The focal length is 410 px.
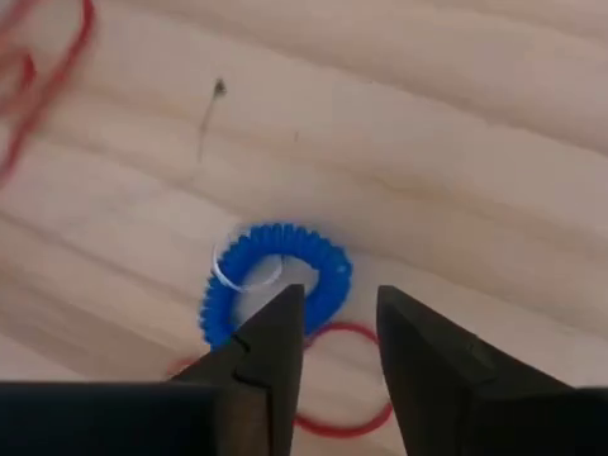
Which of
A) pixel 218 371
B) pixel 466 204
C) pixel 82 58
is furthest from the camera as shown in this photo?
pixel 82 58

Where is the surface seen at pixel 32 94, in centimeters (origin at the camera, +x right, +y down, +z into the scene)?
(-10.5, -5.2, 15.9)

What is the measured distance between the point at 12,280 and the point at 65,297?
27mm

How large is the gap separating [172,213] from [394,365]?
0.324ft

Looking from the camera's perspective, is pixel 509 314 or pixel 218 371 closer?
pixel 218 371

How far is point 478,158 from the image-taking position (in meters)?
0.125

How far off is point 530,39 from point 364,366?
0.115 meters

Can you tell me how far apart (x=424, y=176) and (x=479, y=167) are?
16mm

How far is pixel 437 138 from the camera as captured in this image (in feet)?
0.417

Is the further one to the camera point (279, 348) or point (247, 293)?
point (247, 293)

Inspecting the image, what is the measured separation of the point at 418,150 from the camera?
0.129 m

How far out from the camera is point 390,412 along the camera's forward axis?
0.140 metres

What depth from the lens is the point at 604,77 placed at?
11.5 centimetres

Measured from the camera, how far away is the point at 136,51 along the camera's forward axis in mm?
147

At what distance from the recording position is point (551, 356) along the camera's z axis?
0.414 ft

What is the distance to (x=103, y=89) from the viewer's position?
152 mm

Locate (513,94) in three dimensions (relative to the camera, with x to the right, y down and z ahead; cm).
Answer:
(6.3, -4.0, 12.1)
